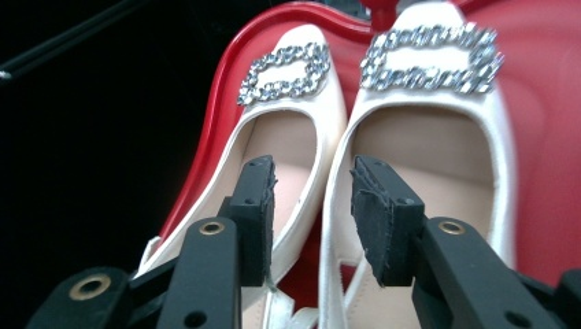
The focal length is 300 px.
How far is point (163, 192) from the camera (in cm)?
112.8
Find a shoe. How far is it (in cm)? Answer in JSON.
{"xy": [428, 124], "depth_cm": 16.4}
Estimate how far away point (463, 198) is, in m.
0.160
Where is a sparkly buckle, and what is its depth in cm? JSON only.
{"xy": [306, 85], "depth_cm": 16.8}
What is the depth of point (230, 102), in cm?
25.0
